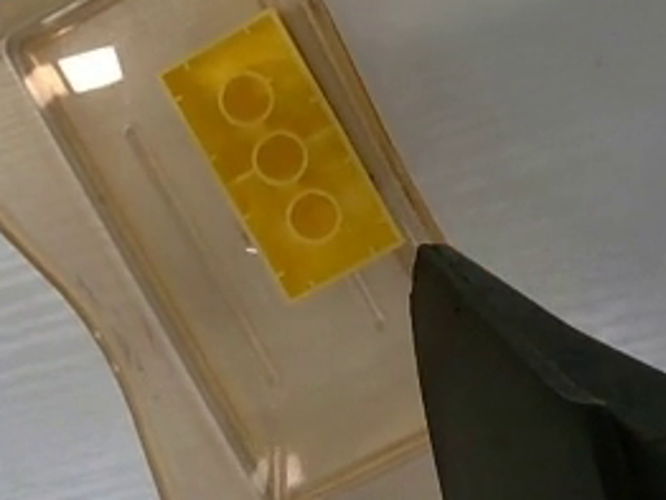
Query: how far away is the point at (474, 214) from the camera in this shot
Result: roughly 26.3 cm
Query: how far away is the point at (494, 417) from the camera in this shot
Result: roughly 11.2 cm
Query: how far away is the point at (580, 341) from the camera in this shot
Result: roughly 10.9 cm
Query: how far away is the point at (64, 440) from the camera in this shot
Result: roughly 27.2 cm
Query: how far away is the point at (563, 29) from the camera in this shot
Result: roughly 25.4 cm
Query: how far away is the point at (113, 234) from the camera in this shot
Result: roughly 25.8 cm
